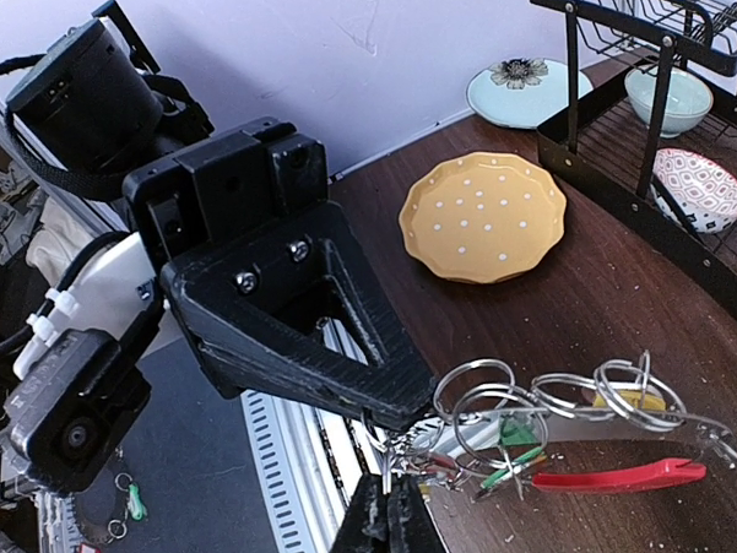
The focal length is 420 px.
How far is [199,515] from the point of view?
1.267 feet

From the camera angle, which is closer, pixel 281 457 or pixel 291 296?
pixel 291 296

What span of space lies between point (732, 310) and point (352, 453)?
1.330 feet

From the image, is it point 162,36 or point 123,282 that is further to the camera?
point 162,36

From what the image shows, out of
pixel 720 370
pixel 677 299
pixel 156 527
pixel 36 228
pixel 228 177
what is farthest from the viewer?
pixel 36 228

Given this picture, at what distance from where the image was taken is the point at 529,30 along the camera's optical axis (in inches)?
22.97

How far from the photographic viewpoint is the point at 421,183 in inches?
20.31

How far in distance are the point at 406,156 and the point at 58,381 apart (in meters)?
0.56

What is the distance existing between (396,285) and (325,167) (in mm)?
335

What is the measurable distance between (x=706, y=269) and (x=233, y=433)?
0.52 meters

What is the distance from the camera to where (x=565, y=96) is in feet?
1.80

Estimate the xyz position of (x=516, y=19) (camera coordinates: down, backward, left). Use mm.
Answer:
(-422, -563, -241)

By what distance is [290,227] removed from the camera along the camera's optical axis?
5.53 inches

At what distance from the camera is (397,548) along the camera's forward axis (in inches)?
2.46

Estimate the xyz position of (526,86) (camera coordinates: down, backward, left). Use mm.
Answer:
(-304, -585, -252)

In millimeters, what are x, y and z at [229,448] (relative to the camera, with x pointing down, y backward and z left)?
(192, -423, 156)

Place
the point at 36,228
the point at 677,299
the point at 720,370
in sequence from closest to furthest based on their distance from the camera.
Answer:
the point at 720,370, the point at 677,299, the point at 36,228

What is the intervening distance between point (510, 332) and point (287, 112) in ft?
1.43

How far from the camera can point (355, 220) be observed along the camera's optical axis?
0.55 m

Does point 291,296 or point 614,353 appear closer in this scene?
point 291,296

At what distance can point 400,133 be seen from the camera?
2.184 feet

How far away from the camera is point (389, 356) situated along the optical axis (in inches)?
4.59

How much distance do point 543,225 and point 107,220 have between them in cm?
63.8
